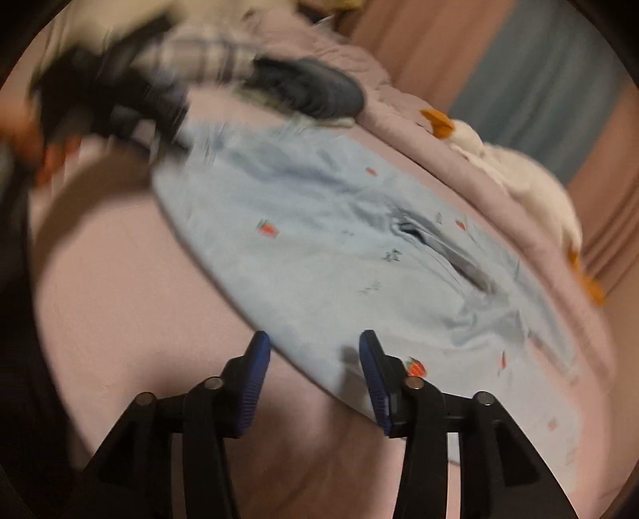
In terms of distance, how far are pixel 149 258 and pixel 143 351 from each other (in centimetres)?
6.5

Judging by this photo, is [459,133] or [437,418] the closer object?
[437,418]

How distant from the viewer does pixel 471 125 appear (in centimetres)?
85.5

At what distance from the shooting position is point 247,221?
0.191 meters

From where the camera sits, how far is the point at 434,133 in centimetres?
61.9

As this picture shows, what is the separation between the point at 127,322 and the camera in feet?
0.356

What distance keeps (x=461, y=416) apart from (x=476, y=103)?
1308mm

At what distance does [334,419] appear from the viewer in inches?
4.97

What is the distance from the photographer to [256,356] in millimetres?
97

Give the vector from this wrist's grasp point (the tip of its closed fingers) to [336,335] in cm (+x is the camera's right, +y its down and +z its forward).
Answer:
(1.0, 0.4, 2.3)

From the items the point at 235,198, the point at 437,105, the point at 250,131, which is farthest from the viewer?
the point at 437,105

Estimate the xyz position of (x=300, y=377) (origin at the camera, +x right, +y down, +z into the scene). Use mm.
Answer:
(-10, 63, 137)

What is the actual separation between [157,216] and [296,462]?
19.6 cm

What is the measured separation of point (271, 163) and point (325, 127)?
0.884 feet

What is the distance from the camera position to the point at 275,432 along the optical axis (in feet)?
0.362

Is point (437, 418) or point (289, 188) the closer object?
point (437, 418)

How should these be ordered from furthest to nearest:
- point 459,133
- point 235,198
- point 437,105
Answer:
point 437,105
point 459,133
point 235,198

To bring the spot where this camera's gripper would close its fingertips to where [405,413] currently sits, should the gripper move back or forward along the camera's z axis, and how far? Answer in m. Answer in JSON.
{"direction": "back", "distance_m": 0.062}

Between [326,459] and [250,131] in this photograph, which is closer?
[326,459]

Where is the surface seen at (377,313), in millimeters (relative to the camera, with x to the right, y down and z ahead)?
(43, 31, 176)

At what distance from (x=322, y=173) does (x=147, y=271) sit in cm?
22.0

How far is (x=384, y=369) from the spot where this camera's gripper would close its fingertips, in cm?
4.8

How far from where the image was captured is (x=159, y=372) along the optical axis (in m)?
0.103

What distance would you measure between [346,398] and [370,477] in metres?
0.056

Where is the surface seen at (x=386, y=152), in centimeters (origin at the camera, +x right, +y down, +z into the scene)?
(15.0, -26.2, 47.7)

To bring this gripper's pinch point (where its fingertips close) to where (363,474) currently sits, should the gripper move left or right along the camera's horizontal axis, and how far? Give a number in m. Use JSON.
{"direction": "right", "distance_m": 0.026}

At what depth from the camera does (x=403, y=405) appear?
0.232 ft
